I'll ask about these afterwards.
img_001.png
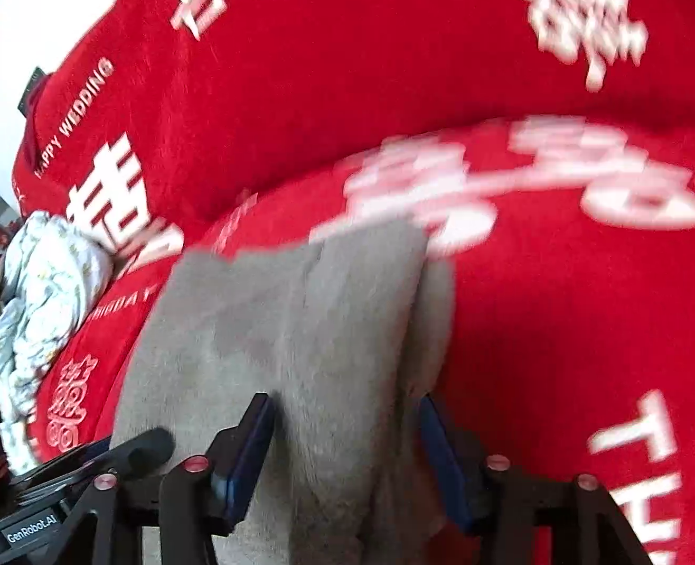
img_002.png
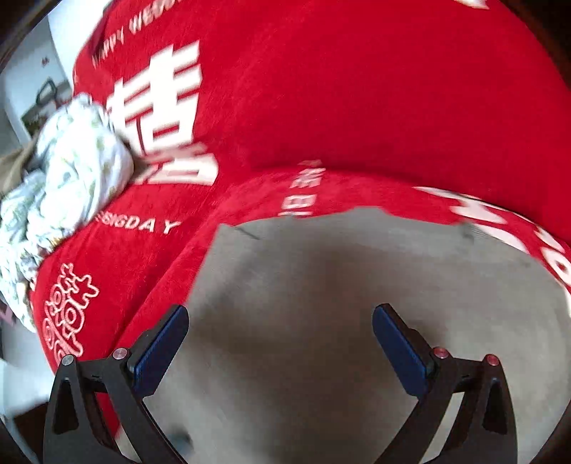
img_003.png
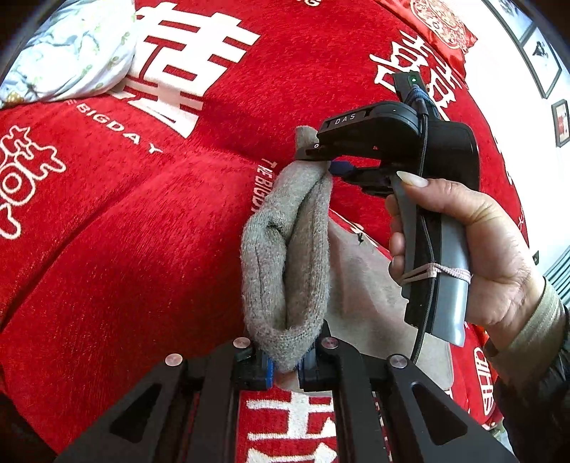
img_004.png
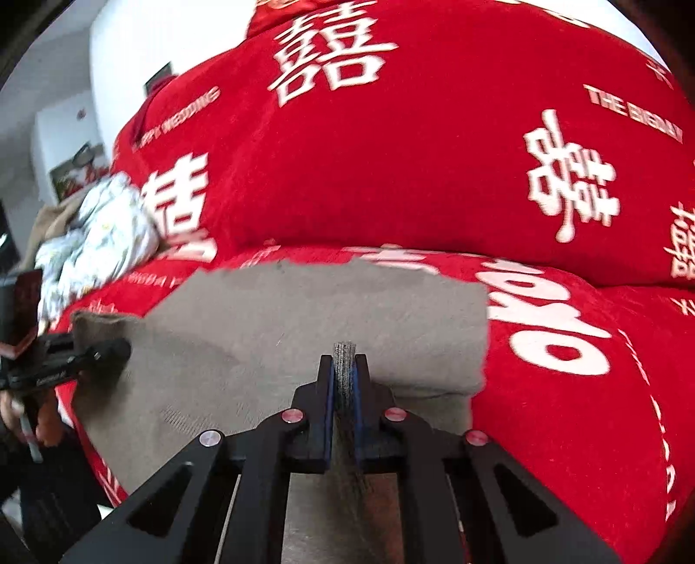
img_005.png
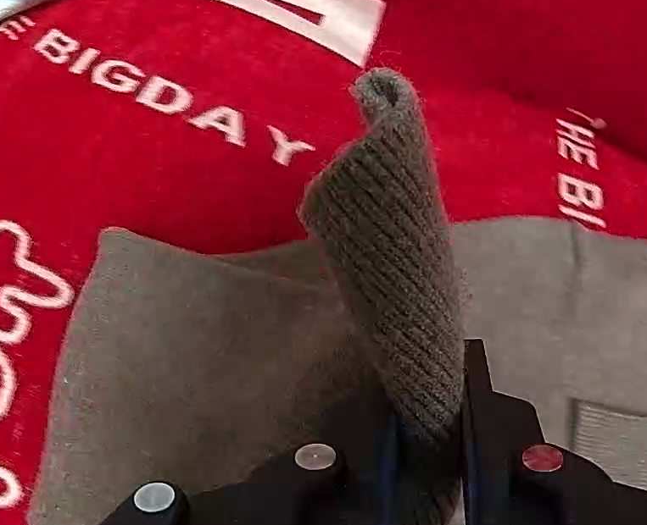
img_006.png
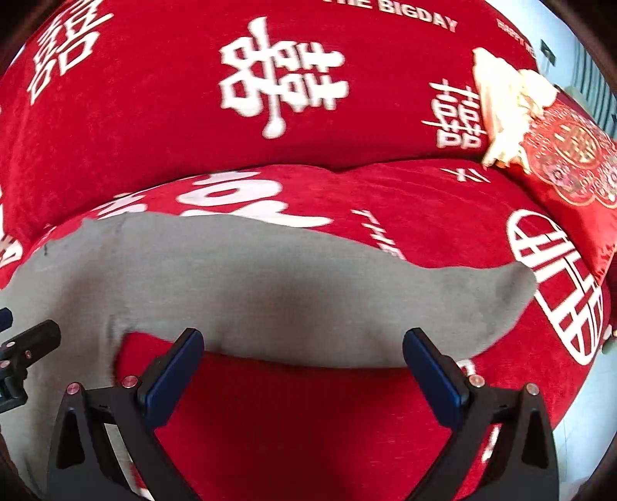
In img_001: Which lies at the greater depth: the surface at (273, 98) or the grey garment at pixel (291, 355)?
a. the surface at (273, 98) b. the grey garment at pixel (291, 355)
a
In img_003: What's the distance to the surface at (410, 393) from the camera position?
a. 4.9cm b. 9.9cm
a
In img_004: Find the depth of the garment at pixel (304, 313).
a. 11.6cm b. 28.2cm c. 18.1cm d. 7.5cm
b
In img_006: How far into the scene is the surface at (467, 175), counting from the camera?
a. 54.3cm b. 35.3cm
b
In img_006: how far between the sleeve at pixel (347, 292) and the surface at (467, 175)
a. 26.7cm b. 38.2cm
b
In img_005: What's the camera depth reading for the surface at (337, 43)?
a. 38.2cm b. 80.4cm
a
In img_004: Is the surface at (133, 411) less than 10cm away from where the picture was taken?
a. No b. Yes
a
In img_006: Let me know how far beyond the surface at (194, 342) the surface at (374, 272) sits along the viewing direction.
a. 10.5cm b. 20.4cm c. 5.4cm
a
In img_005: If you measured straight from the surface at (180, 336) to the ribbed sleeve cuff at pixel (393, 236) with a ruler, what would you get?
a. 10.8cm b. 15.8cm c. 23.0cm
b
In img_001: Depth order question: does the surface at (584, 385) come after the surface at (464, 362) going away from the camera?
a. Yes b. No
b
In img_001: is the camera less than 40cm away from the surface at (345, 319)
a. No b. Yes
b
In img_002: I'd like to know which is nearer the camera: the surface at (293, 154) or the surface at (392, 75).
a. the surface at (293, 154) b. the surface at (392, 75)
b
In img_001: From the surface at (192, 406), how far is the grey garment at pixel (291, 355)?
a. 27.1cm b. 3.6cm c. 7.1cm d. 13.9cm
c
